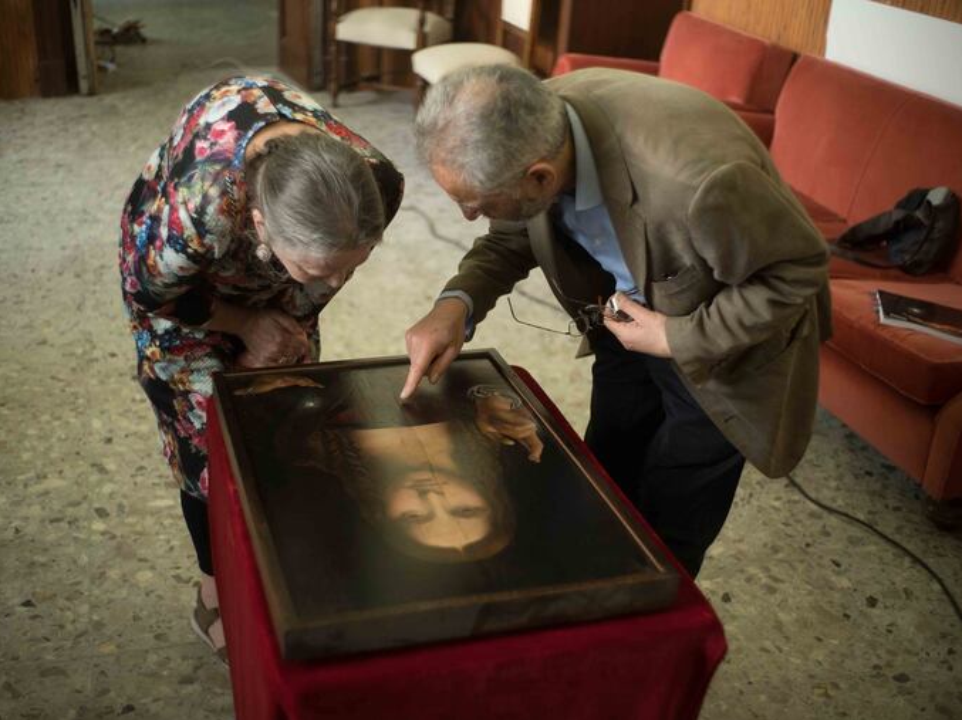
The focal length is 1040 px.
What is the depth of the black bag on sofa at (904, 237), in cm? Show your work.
Edge pixels: (830, 243), (961, 237)
Physical size ≈ 38.9 cm
Size in pixels = √((961 − 830)² + (243 − 237)²) = 131 px
Depth = focal length × physical size / size in pixels = 1040 × 38.9 / 131 = 308.8 cm
